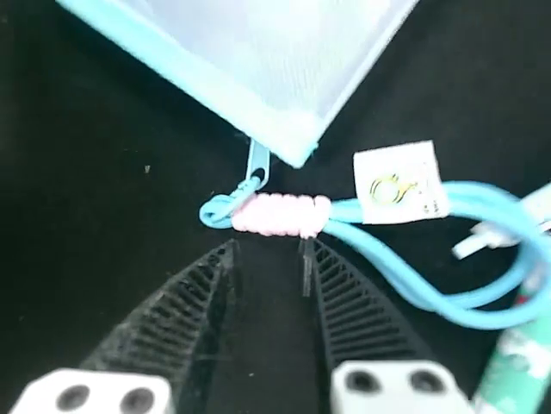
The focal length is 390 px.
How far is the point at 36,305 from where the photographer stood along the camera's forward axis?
0.163 m

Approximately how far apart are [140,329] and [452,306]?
110 mm

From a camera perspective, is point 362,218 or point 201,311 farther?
point 362,218

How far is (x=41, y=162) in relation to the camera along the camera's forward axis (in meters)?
0.152

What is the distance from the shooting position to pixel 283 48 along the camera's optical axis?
146 mm

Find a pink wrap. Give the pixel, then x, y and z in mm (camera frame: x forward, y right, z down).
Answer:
(278,215), at (143, -2, 3)

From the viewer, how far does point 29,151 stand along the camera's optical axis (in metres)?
0.151

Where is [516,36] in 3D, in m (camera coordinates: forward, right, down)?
(0.143, 0.086, -0.063)

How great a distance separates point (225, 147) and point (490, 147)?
0.101m

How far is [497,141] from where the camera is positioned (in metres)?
0.148

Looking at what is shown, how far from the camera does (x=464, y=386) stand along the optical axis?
162 millimetres

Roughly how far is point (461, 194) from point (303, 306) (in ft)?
0.244

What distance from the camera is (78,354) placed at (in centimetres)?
16.5

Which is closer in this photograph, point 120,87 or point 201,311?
point 201,311

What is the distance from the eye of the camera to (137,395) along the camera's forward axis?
74mm

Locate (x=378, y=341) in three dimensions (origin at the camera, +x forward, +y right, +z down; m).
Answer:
(0.090, 0.022, 0.031)

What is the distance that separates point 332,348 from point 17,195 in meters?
0.141

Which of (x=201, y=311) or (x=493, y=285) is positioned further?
(x=493, y=285)

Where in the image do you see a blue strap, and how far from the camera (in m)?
(398, 273), 0.144 m

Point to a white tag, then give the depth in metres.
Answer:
(396, 183), 0.147 metres
